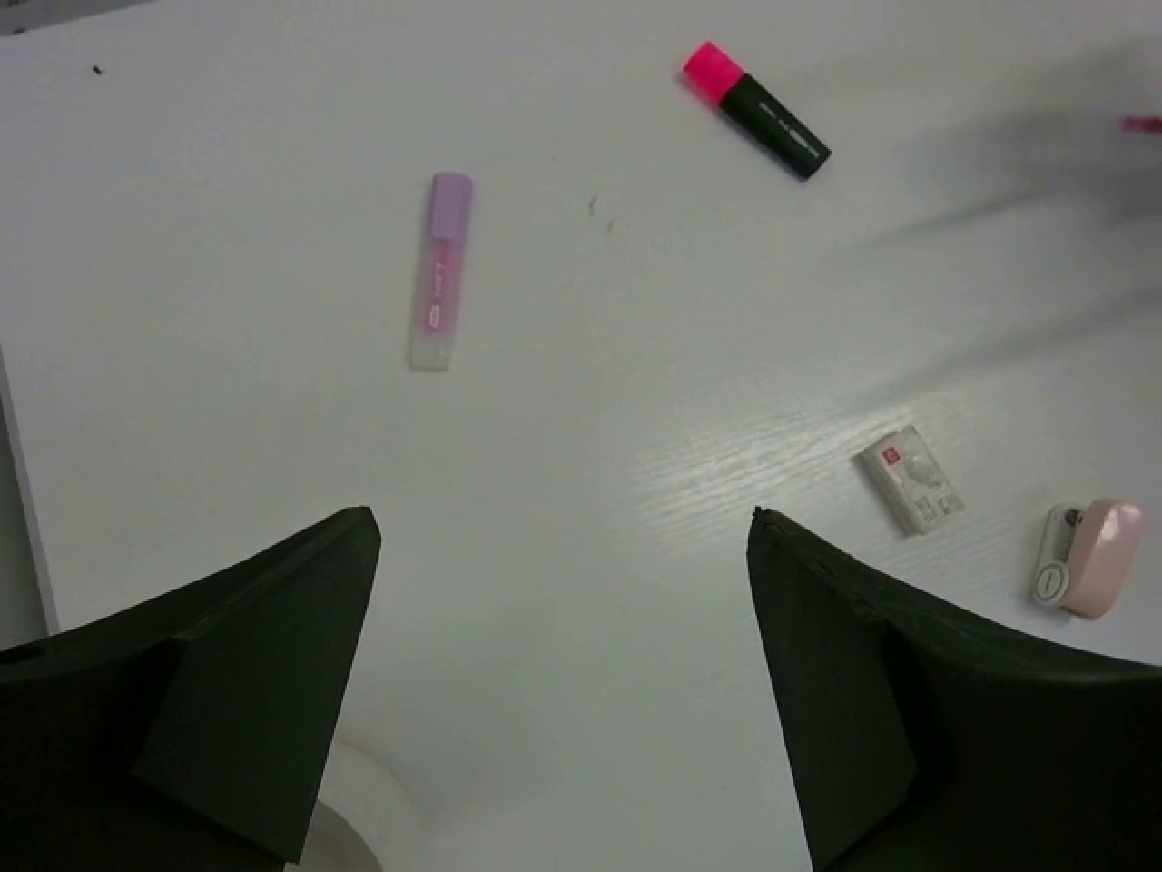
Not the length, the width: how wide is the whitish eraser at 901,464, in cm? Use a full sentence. The whitish eraser at 901,464 measures 3.5 centimeters across.
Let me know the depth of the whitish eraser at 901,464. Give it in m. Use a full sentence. The range from the camera to the whitish eraser at 901,464 is 0.396 meters.
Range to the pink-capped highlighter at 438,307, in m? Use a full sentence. Looking through the camera, the pink-capped highlighter at 438,307 is about 0.404 meters away.
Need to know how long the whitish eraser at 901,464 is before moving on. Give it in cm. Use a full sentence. The physical length of the whitish eraser at 901,464 comes to roughly 5.5 centimeters.
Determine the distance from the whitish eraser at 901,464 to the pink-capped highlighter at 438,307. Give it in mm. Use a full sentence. The vector from the whitish eraser at 901,464 to the pink-capped highlighter at 438,307 has a length of 274 millimeters.
